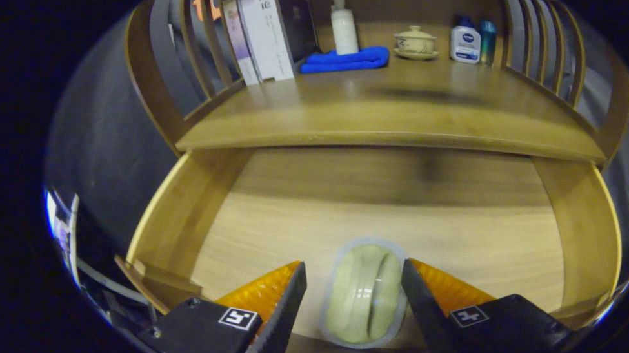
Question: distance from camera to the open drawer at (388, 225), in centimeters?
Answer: I'd estimate 22.0cm.

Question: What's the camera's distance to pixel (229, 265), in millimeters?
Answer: Looks like 235mm.

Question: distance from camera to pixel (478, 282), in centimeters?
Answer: Close to 13.6cm.

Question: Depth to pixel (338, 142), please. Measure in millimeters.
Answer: It's 148mm away.

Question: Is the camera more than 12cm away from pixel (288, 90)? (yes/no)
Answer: Yes

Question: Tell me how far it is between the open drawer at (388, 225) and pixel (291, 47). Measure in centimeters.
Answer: My estimate is 35.0cm.

